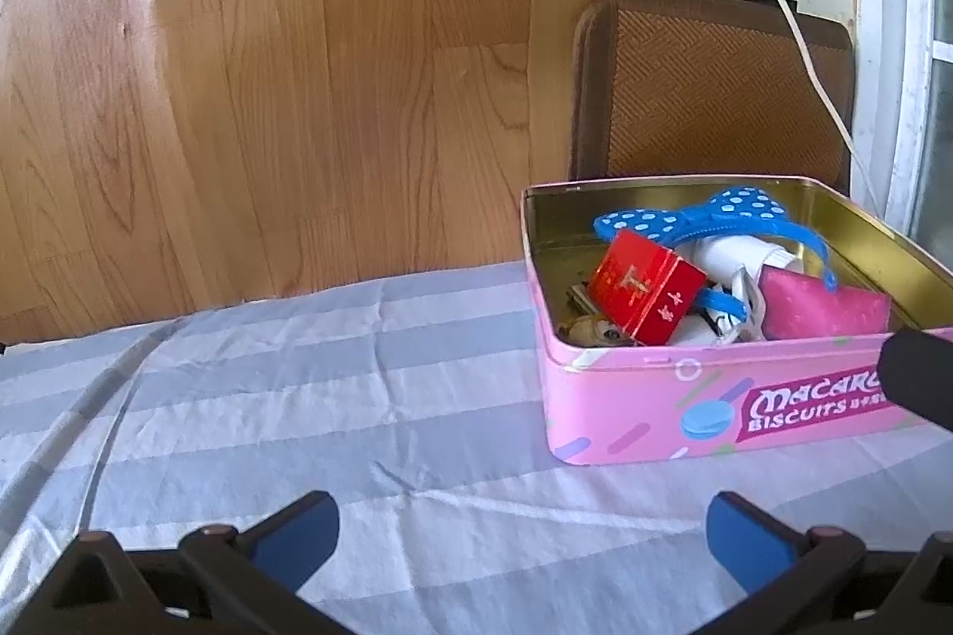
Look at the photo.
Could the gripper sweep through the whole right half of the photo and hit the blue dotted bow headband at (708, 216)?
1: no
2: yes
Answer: 2
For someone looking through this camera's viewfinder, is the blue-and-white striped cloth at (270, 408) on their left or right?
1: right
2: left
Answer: 2
